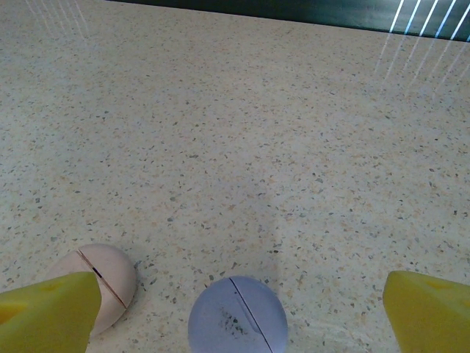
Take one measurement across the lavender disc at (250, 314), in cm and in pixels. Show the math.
Real span: about 4.8 cm
Edge pixels: (189, 314), (285, 314)
Span in pixels = 285 - 189 = 96 px
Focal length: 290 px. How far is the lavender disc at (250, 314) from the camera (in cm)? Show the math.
Distance = focal length * real span / span in pixels = 290 * 4.8 / 96 = 14.5 cm
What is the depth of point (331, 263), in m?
0.177
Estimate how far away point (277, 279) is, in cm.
17.2
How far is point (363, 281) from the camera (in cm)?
17.0
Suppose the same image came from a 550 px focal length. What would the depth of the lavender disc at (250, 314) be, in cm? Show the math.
Distance = focal length * real span / span in pixels = 550 * 4.8 / 96 = 27.5 cm
